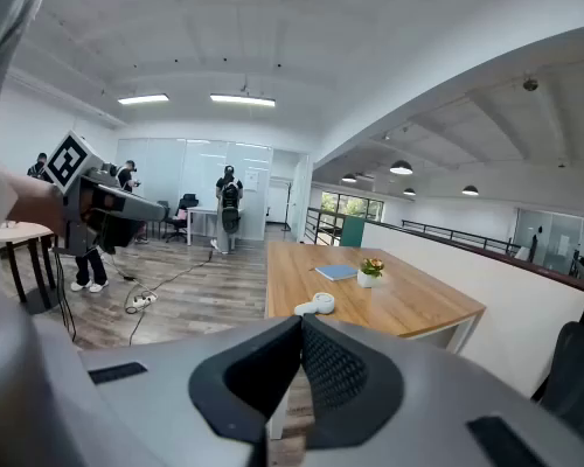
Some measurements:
[request] How far is pixel (234, 256) from me, looking through this camera? In meters, please. Round it. Answer in JSON.
[reply] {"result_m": 3.2}
[request] How far is pixel (217, 243) from where the picture was taken? In meters, please. Round it. Answer in JSON.
[reply] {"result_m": 3.2}
[request] If I'm looking through this camera, how far away is pixel (207, 140)? In meters, please. Round it. Answer in JSON.
[reply] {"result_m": 3.9}
[request] Pixel (204, 238) and pixel (418, 154): distance? In meters, please. Round it. Answer in JSON.
[reply] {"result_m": 6.7}
[request] quick q: pixel (204, 238) under 7 m from the cam? Answer in JSON.
[reply] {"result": true}
[request] What is the distance between pixel (307, 213) and pixel (255, 239), measured point to point? In meters, please. Round it. Answer in JSON.
[reply] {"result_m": 1.5}
[request] How far do you reckon pixel (217, 243) is from pixel (207, 140)? In meters, please. Round it. Answer in JSON.
[reply] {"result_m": 2.7}
